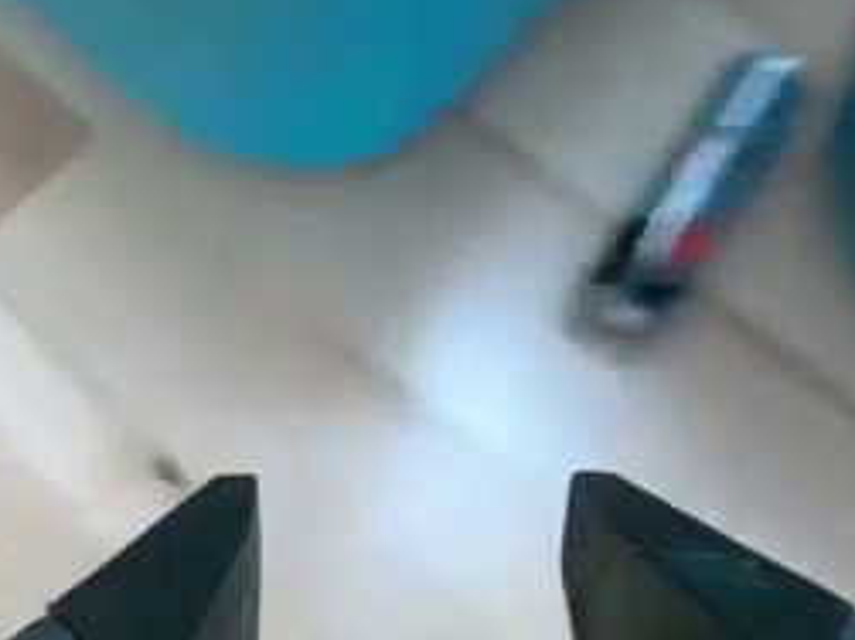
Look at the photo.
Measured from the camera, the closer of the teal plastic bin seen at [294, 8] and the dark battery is the teal plastic bin.
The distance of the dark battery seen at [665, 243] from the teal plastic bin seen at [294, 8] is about 80 millimetres.
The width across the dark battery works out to 14 millimetres.
